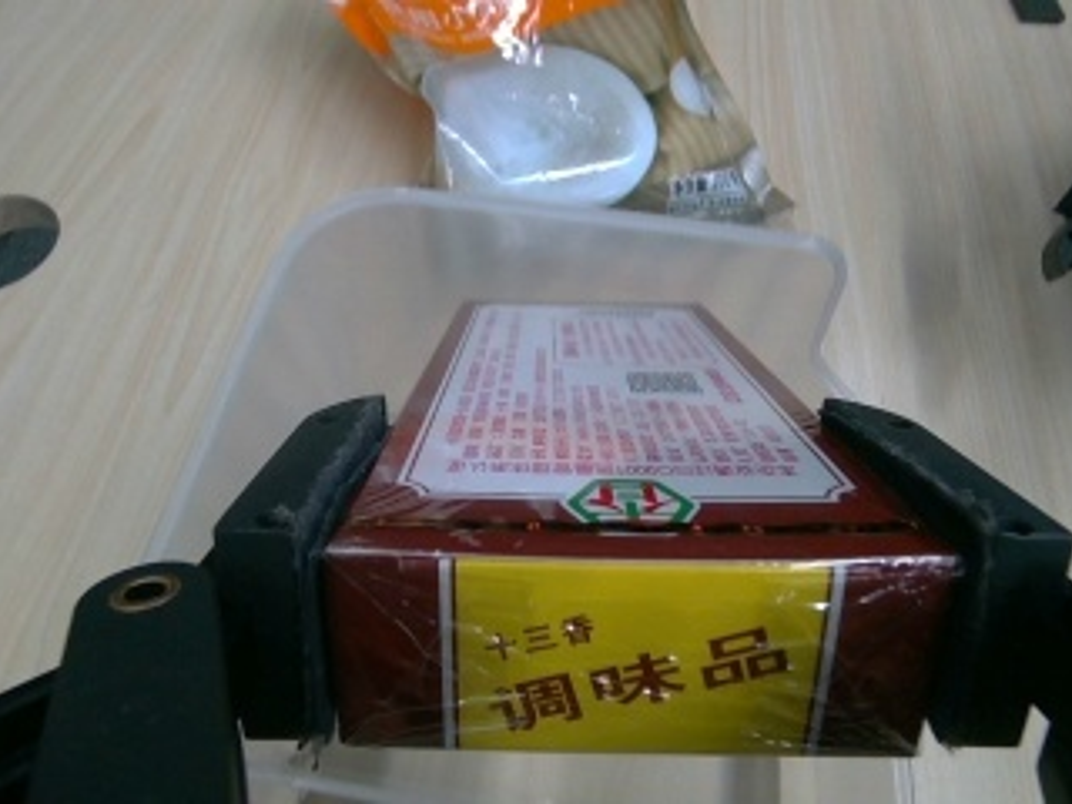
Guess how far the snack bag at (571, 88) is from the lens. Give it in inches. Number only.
11.0

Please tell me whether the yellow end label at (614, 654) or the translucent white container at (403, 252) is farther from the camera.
translucent white container

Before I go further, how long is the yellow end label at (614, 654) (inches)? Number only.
1.3

